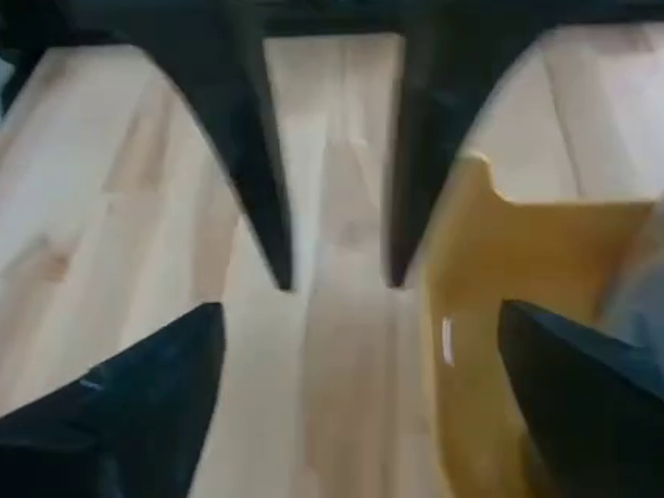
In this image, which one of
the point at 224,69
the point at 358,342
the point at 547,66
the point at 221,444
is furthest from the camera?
the point at 547,66

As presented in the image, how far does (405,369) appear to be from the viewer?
0.23 m

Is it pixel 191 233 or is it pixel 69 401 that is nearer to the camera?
pixel 69 401

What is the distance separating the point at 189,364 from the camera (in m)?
0.08

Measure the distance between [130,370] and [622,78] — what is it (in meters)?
0.35

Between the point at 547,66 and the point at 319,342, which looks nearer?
the point at 319,342

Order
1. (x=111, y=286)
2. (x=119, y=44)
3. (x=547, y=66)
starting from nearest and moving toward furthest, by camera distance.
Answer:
(x=111, y=286) → (x=547, y=66) → (x=119, y=44)

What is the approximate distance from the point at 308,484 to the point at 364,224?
132 mm

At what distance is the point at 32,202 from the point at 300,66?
19.7cm

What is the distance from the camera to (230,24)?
0.284 feet

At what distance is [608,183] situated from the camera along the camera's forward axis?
275mm

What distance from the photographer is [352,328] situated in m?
0.24

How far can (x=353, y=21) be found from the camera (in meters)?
0.36

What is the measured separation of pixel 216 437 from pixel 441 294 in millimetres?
120

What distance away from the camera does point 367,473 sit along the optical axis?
0.668 ft

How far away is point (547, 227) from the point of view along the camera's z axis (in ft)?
0.72

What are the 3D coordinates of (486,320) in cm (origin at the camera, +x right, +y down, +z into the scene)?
(7.2, 3.3, 23.5)

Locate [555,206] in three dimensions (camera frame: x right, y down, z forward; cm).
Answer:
(9.3, -1.8, 21.0)

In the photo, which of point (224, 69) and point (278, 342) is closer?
point (224, 69)

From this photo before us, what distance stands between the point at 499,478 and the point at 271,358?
0.11 metres

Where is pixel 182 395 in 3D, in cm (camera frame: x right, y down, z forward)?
(-2.4, 2.3, 8.1)

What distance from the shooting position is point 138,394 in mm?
67

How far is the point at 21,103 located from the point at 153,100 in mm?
100
